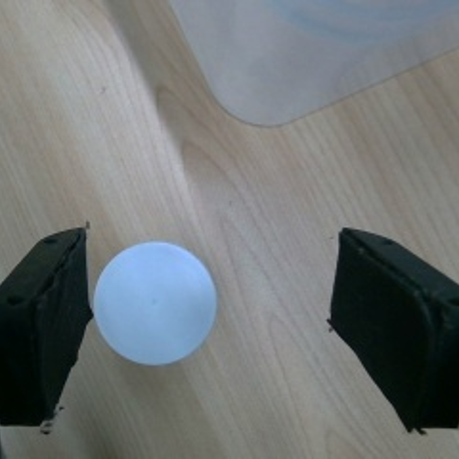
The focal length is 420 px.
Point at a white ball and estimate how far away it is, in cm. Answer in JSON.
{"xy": [153, 293], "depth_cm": 13.9}
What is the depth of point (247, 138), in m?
0.19
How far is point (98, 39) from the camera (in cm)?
19.3
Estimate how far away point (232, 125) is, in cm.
19.4
